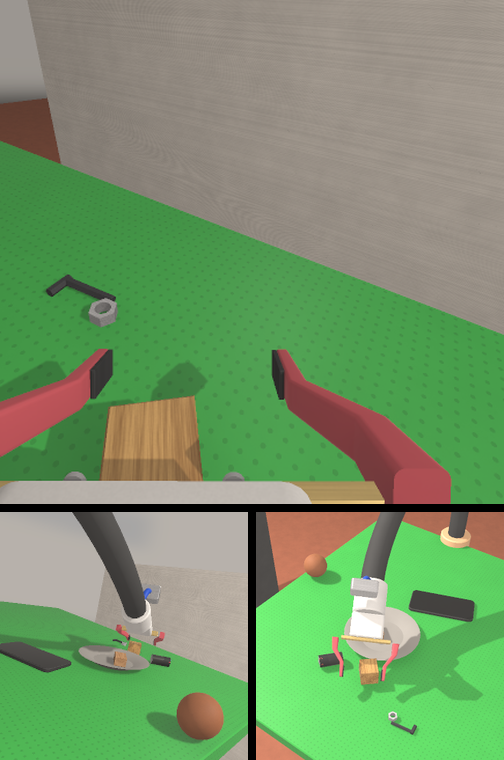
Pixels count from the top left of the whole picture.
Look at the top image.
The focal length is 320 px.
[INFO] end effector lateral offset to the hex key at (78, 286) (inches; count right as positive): -3.6
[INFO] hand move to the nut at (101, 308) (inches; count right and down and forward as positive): (-2.7, -0.2, +2.8)
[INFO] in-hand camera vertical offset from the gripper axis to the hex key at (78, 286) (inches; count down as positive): -0.7
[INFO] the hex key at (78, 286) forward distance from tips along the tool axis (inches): 3.3
